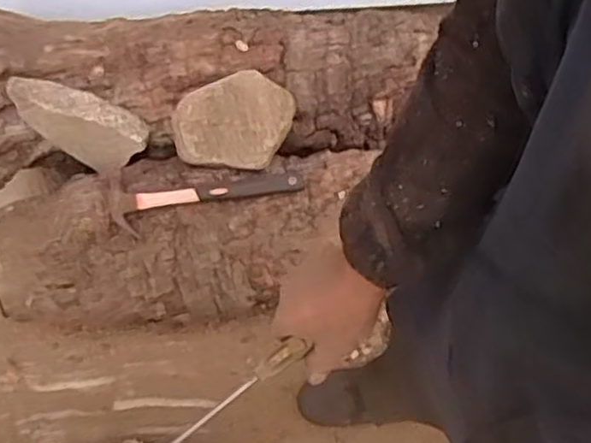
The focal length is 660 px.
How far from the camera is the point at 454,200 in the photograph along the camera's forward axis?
17.93 inches

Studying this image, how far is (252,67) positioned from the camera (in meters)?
1.204

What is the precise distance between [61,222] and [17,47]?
343 millimetres

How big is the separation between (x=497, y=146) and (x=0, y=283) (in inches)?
39.43

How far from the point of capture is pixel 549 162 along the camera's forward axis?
1.053ft

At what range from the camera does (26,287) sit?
1.178 m

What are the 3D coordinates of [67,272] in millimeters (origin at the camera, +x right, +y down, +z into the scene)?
(-392, 88, 1170)

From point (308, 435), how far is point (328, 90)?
656 millimetres

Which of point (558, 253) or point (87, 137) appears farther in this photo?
point (87, 137)

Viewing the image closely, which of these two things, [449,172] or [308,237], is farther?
[308,237]

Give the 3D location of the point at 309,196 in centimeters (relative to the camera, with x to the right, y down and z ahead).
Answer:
(2.4, -4.4, 115.7)

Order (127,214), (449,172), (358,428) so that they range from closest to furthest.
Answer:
(449,172) < (127,214) < (358,428)

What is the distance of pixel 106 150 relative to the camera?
3.948 ft

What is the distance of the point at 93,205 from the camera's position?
114.2 cm

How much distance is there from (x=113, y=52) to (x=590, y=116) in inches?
43.32

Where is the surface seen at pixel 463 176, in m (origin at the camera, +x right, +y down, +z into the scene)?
(0.113, -0.030, 0.442)

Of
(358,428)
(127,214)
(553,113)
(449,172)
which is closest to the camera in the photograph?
(553,113)

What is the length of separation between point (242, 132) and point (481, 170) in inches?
29.62

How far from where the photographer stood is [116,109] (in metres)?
1.199

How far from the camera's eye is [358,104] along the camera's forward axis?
123.8 centimetres

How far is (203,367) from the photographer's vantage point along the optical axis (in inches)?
52.09

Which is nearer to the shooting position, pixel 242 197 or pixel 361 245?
pixel 361 245

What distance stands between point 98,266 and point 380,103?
0.587m
